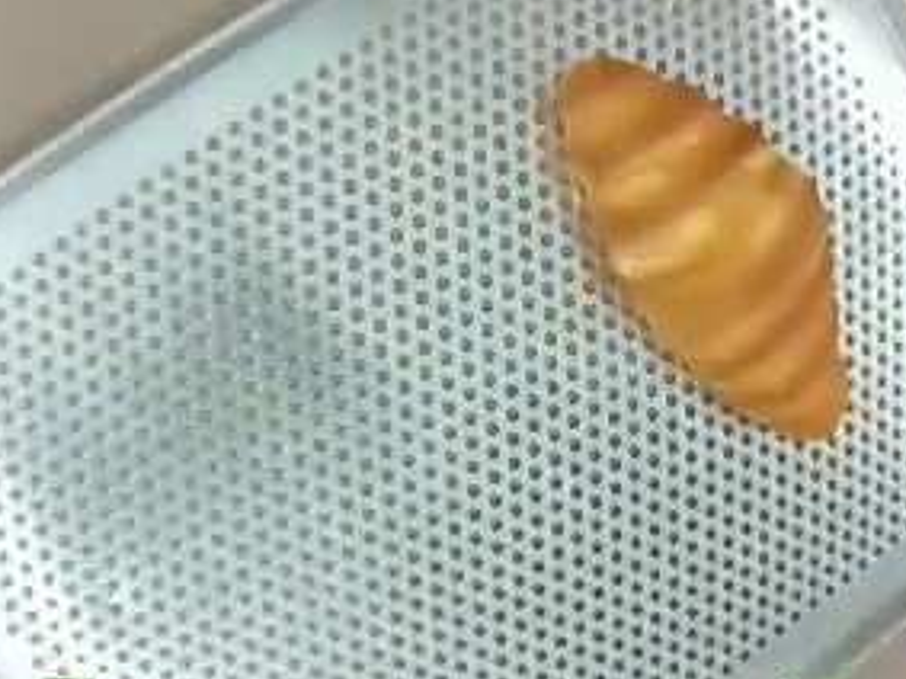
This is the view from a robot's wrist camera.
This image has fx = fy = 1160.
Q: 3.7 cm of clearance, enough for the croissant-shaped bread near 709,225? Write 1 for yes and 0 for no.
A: 0
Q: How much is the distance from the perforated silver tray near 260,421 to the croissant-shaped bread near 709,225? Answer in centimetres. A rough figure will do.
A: ~15 cm
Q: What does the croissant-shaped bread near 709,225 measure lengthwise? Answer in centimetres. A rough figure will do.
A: ~14 cm
